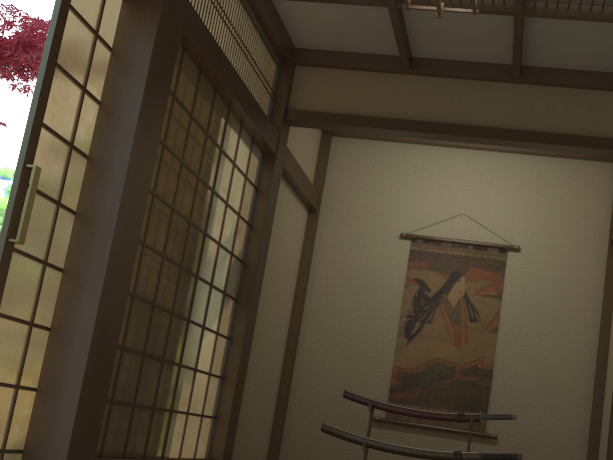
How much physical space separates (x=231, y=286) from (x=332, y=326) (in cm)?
162

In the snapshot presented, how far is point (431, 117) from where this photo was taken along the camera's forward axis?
586 cm

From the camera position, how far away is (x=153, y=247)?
441cm

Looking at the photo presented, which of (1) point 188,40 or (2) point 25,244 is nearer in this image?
(2) point 25,244

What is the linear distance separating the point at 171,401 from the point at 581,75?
3.25 metres

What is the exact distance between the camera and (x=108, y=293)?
3.78 m

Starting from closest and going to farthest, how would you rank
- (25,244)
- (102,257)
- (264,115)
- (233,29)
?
(25,244) → (102,257) → (233,29) → (264,115)

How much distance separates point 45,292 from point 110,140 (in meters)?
0.70

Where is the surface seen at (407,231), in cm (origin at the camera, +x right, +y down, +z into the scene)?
(81, 1, 710)

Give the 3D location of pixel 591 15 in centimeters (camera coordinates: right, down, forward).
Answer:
(156, -118, 482)

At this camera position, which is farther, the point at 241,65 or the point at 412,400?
the point at 412,400

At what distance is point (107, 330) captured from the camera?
380cm

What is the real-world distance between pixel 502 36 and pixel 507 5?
49 centimetres

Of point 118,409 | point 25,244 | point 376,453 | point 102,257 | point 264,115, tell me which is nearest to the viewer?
point 25,244

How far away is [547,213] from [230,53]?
3027mm

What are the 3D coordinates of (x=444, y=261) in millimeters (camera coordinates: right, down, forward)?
(1088, 245, 6958)

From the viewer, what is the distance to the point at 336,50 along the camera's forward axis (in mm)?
6042

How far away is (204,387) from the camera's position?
210 inches

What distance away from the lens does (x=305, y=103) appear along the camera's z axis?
19.9 ft

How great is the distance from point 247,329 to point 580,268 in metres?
2.71

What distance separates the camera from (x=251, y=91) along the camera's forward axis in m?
5.61

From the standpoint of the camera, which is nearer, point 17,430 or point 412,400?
point 17,430

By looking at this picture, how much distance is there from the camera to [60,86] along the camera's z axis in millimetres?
3652
